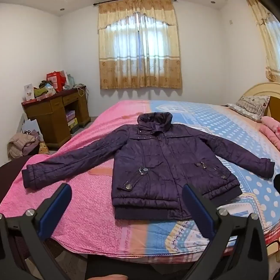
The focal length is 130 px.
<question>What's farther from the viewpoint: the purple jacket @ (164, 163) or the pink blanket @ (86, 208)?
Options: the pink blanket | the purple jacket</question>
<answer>the purple jacket</answer>
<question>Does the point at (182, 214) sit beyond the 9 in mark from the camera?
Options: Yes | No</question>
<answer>Yes</answer>
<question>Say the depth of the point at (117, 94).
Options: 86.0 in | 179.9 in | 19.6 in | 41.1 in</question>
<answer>86.0 in</answer>
